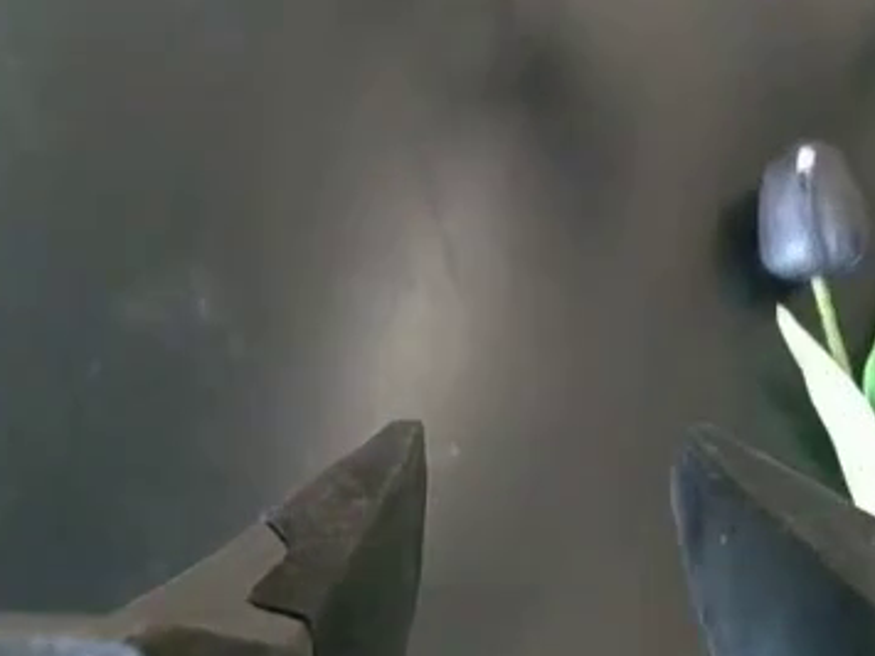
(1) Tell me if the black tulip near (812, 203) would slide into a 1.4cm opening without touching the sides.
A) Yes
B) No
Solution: B
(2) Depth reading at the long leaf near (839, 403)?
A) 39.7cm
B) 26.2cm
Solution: B
